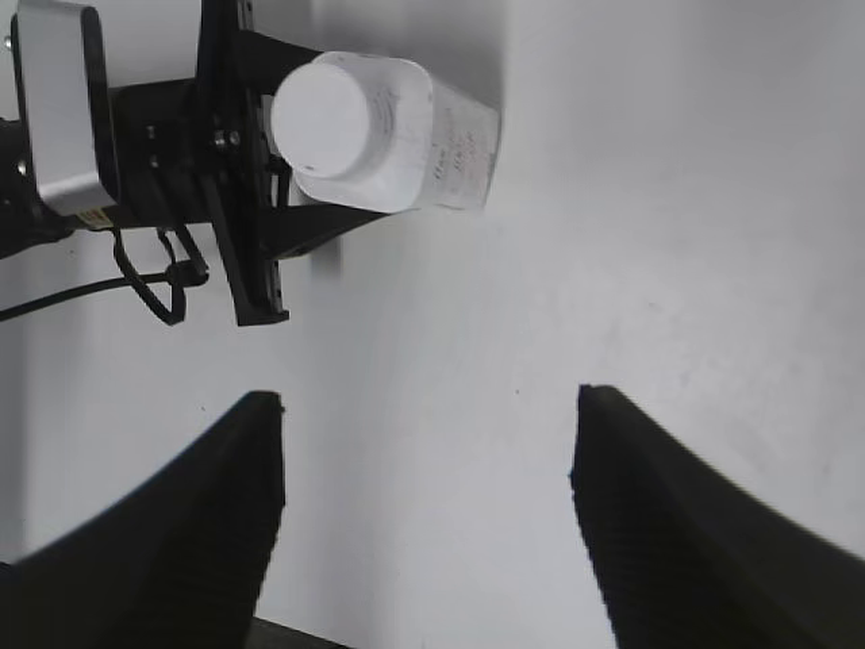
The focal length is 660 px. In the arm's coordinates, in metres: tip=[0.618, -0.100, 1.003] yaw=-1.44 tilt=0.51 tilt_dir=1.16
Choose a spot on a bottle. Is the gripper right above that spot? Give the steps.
Bottle: at (407, 142)
Going straight down, the gripper lands at: (621, 280)
Offset right in the picture ≈ -0.063 m
Offset up in the picture ≈ 0.061 m
Picture right, in the arm's axes = (cos(yaw), sin(yaw)) = (cos(-1.44), sin(-1.44)) = (0.130, -0.991)
Picture up, in the arm's axes = (-sin(yaw), cos(yaw)) = (0.991, 0.130)
Move = offset right · picture right + offset up · picture up = -0.063 · (0.130, -0.991) + 0.061 · (0.991, 0.130) = (0.052, 0.070) m
Goal = tip + move = (0.618, -0.100) + (0.052, 0.070) = (0.670, -0.030) m
Length of the move = √(0.052² + 0.070²) = 0.087 m
Lined up (within 0.02 m)? 0.087 ≥ 0.02, so no
